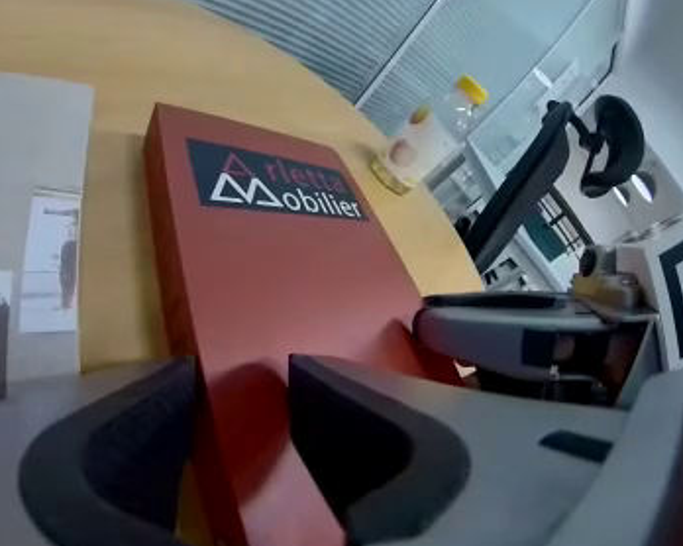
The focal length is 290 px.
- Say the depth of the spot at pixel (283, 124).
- 0.308 m
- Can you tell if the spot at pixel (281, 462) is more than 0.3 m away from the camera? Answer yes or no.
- no
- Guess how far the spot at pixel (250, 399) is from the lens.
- 0.119 m
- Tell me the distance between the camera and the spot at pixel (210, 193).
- 0.135 m
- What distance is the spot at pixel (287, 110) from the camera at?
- 0.336 m
